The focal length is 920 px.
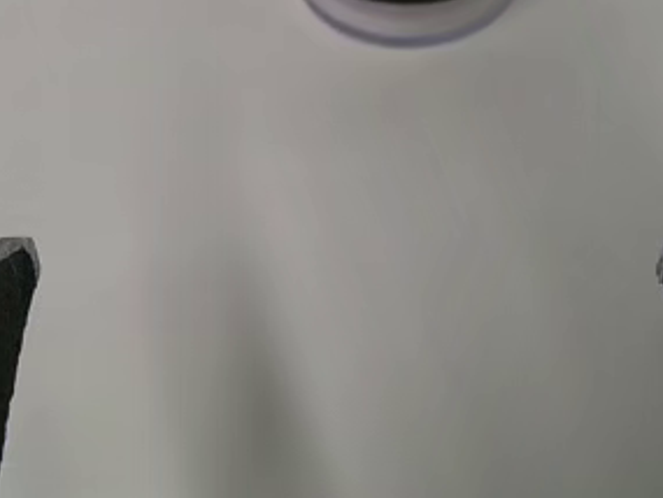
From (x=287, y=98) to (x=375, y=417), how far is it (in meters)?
0.071

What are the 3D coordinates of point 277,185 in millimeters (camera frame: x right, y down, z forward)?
(-11, -13, 180)

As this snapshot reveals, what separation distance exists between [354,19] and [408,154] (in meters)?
0.032

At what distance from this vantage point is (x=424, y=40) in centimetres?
19.4

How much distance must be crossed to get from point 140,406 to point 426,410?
4.9 cm

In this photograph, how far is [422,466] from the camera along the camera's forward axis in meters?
0.152

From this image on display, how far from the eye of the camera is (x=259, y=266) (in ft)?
0.564

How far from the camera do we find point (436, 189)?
7.01 inches

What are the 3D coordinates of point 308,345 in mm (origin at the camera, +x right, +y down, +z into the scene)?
(-4, 17, 164)

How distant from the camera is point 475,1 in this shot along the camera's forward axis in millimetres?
188

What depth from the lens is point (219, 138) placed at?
18.6 cm

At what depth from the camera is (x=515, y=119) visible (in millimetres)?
185

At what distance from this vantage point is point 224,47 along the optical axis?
197mm

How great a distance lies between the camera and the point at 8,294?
0.089 metres

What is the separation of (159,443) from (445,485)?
0.048m

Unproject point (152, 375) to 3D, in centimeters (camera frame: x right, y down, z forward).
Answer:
(-3.2, 2.2, 16.2)
